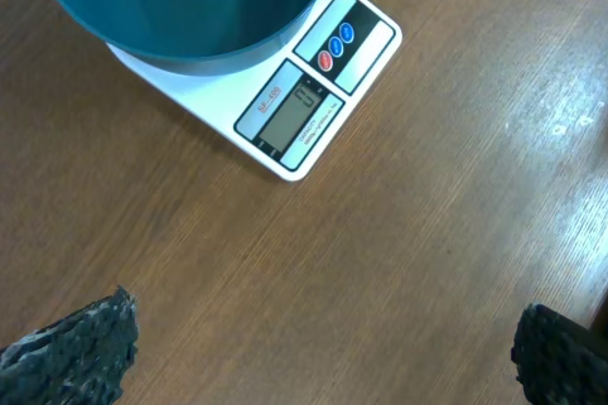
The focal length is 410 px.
Does reaching the scale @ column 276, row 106 mean moving the hand left or right? Tell me briefly. Left, I think.
Along the approach direction, how far is the scale past the fingertips? Tell me briefly. The scale: 222 millimeters.
